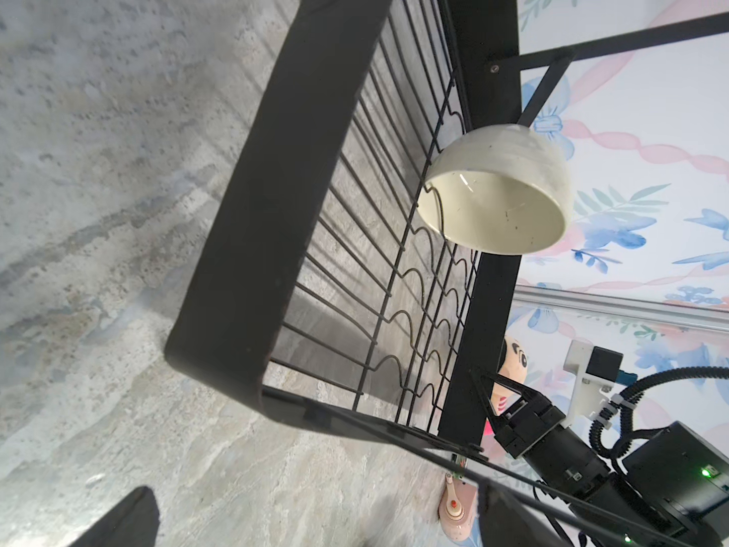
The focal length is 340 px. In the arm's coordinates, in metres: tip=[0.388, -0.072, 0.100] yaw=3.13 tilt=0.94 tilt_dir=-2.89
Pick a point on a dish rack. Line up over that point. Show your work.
Dish rack: pixel (342, 320)
Spot straight below the gripper: (163, 402)
Error right in the image ~ 0.135 m
Error up in the image ~ 0.003 m
Image right, in the arm's axes = (cos(yaw), sin(yaw)) = (cos(3.13), sin(3.13)) = (-1.000, 0.012)
Image up, in the arm's axes = (-sin(yaw), cos(yaw)) = (-0.012, -1.000)
Move = error right * image right + error up * image up = 0.135 * (-1.000, 0.012) + 0.003 * (-0.012, -1.000) = (-0.135, -0.001) m
Target = tip + move = (0.388, -0.072) + (-0.135, -0.001) = (0.253, -0.073) m
Length of the move = sqrt((-0.135)**2 + (-0.001)**2) = 0.135 m
Lined up already (within 0.02 m)? 0.135 >= 0.02, so no
